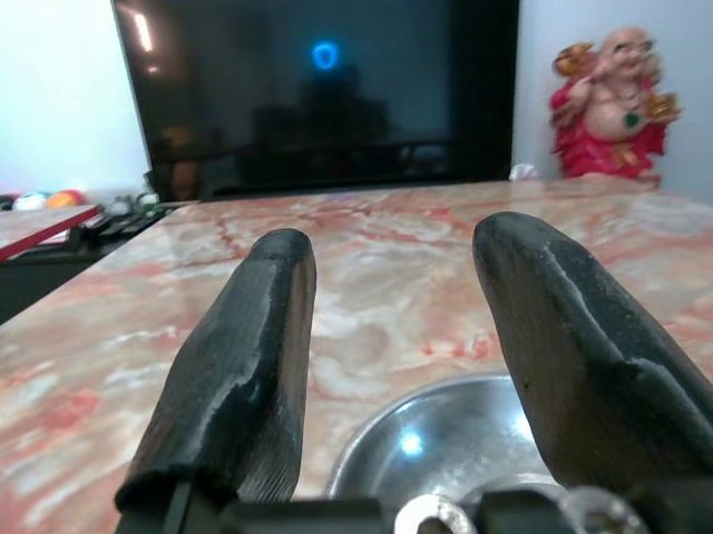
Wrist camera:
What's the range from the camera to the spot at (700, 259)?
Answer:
459 mm.
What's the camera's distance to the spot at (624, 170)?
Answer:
1199 mm.
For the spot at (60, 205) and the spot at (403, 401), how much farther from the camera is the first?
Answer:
1222 mm.
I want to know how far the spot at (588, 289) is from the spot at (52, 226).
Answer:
970 mm.
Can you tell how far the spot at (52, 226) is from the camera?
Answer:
825 mm.
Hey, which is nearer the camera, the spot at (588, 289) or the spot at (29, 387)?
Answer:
The spot at (588, 289).
